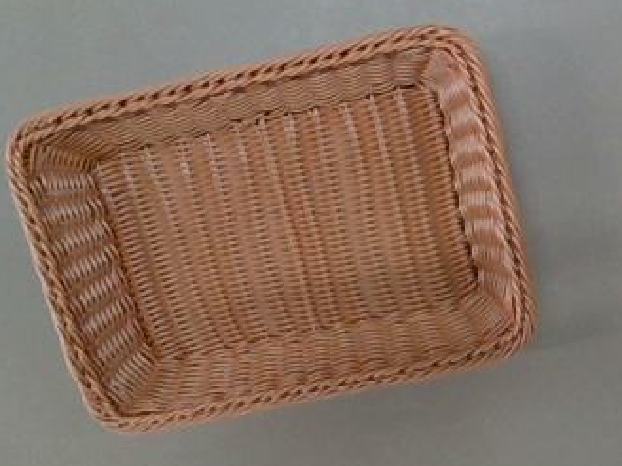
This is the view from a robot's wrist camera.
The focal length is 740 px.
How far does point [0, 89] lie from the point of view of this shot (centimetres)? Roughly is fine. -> 60
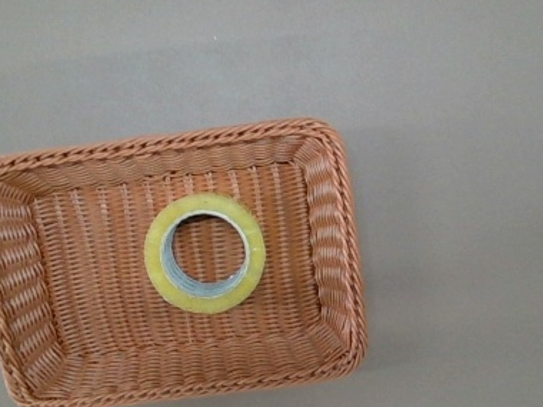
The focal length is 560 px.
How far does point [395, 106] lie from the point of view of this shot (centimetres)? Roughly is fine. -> 56
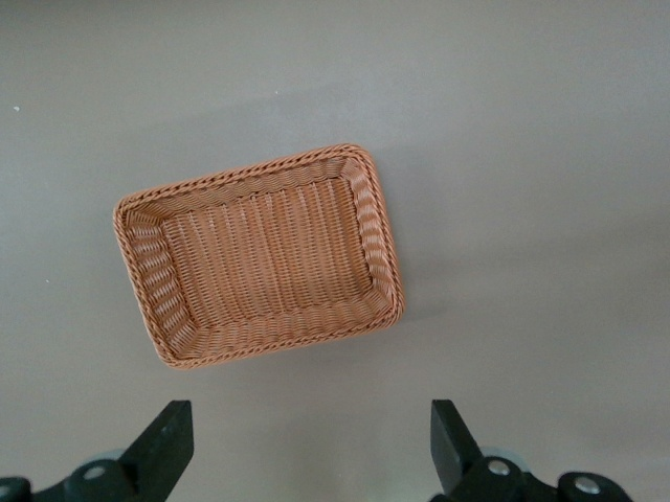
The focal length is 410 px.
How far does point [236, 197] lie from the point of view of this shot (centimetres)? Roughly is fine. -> 56
